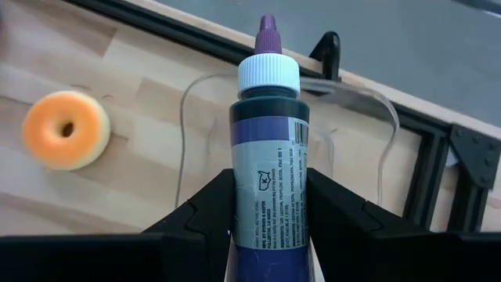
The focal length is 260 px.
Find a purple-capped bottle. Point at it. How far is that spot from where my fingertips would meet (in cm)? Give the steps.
Where the fingertips would meet: pixel (273, 183), depth ≈ 10.9 cm
Purple-capped bottle: pixel (266, 149), depth ≈ 9.0 cm
Forward = object depth - fingertip depth = 9.0 - 10.9 = -1.9 cm
Right of the fingertips ≈ -0.4 cm
Down from the fingertips ≈ -1.5 cm
Straight-line distance = √(forward² + right² + down²) = √((-1.9)² + (-0.4)² + (-1.5)²) = 2.5 cm
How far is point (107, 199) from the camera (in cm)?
27.9
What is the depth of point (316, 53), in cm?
30.9
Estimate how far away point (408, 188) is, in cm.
30.0
